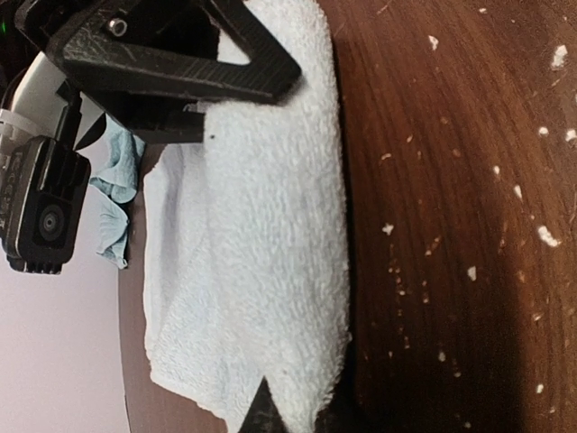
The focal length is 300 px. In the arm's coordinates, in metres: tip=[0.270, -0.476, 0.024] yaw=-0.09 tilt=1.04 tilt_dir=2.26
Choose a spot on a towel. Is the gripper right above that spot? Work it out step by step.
Towel: at (247, 261)
Where the gripper would land: (321, 377)
Gap right in the picture ~ 0.011 m, ignoring height (the point only appears left of the landing spot because of the viewpoint)
Gap up in the picture ~ 0.038 m
Picture right, in the arm's axes = (cos(yaw), sin(yaw)) = (cos(-0.09), sin(-0.09)) = (0.996, -0.090)
Picture up, in the arm's axes = (-sin(yaw), cos(yaw)) = (0.090, 0.996)
Move = gap right * picture right + gap up * picture up = 0.011 * (0.996, -0.090) + 0.038 * (0.090, 0.996) = (0.014, 0.037) m
Target = tip + move = (0.270, -0.476) + (0.014, 0.037) = (0.284, -0.439) m
Distance to move = sqrt(0.014**2 + 0.037**2) = 0.040 m
Lined up (within 0.02 m)? 0.040 >= 0.02, so no
